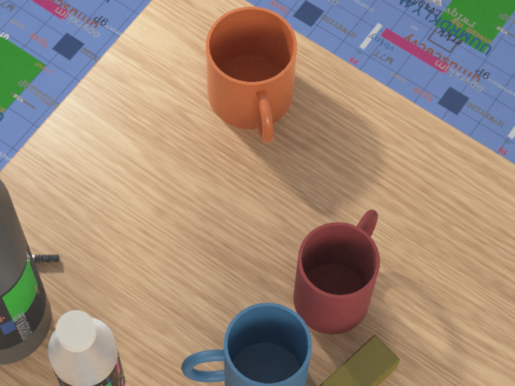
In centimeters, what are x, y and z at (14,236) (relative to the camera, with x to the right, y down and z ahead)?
(-18.4, 3.3, 98.6)

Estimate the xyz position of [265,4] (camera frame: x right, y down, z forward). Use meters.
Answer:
(0.014, -0.314, 2.163)

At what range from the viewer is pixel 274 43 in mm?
1261

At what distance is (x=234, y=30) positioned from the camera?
1.25 metres

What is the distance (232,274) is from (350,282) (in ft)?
0.36

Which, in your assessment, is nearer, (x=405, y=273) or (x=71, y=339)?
(x=71, y=339)

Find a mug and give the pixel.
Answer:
(251, 59)

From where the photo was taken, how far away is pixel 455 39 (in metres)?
2.14

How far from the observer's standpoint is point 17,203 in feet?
4.03

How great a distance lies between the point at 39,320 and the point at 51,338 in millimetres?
87

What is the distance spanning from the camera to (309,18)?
2.15 m

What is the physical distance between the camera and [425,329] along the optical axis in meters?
1.18

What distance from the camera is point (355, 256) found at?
1.17 metres

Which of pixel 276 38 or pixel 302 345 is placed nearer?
pixel 302 345

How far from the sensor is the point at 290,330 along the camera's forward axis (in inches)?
43.97

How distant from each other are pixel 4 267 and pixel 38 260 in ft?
0.67

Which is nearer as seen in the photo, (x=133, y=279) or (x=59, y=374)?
(x=59, y=374)

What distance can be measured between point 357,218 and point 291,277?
0.09m
